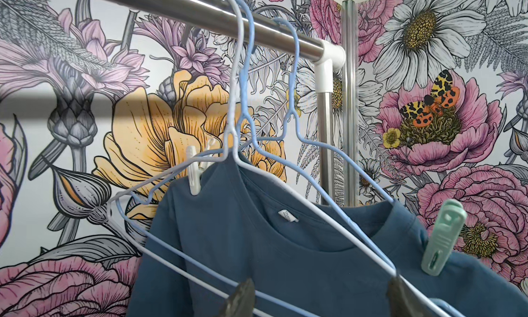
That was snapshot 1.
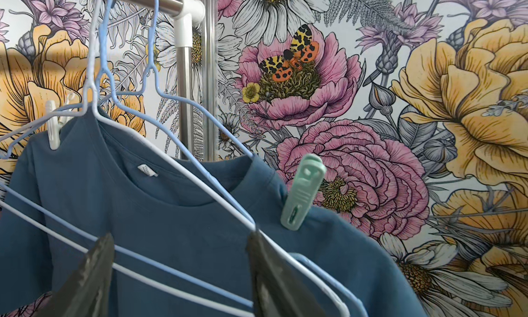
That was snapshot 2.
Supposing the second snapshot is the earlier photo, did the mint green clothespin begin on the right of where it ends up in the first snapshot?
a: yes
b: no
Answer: b: no
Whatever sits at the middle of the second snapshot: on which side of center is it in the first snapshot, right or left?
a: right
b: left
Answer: a: right
